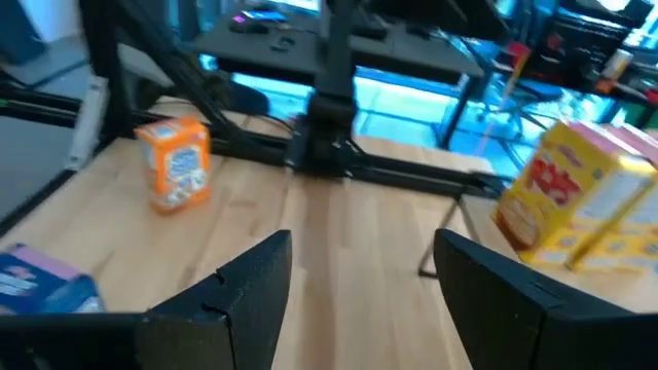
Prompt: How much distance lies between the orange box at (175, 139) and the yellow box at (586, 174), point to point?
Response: 43 cm.

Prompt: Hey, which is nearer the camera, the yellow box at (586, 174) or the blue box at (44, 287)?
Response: The blue box.

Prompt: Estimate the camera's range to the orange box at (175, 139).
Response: 42 cm.

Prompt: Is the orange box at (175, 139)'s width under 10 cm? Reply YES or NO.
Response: YES.

